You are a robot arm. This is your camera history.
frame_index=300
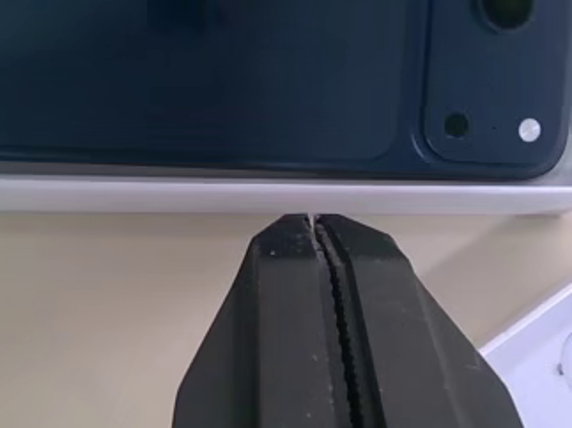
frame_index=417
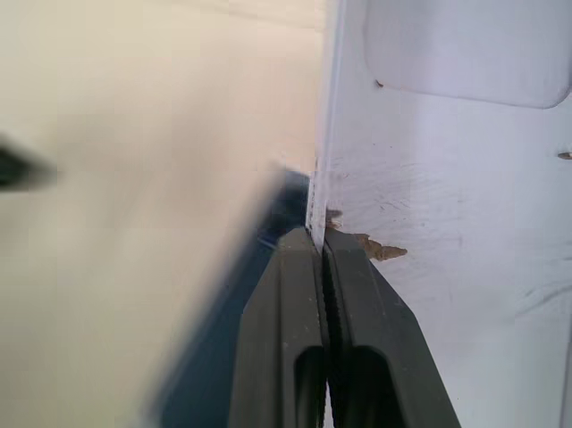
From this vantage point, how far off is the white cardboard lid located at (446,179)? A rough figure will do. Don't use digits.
one hundred twenty-three millimetres
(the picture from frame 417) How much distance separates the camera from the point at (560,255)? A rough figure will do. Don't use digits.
one hundred twenty-seven millimetres
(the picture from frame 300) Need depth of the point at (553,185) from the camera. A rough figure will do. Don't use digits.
one hundred ninety-nine millimetres
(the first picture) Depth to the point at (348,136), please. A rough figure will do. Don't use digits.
one hundred seventy-four millimetres
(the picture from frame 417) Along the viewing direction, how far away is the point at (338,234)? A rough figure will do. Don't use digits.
eighty-four millimetres
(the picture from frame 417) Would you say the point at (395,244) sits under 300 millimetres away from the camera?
yes
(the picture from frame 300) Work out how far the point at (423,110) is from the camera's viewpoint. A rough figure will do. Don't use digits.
one hundred seventy-eight millimetres
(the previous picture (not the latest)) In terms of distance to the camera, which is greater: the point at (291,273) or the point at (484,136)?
the point at (484,136)
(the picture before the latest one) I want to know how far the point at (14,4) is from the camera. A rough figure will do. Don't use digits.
one hundred forty-nine millimetres
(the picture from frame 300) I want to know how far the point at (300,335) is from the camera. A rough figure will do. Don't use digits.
sixty-six millimetres
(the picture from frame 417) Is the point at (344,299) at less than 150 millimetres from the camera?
yes
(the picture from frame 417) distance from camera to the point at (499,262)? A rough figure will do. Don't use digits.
one hundred twenty-three millimetres
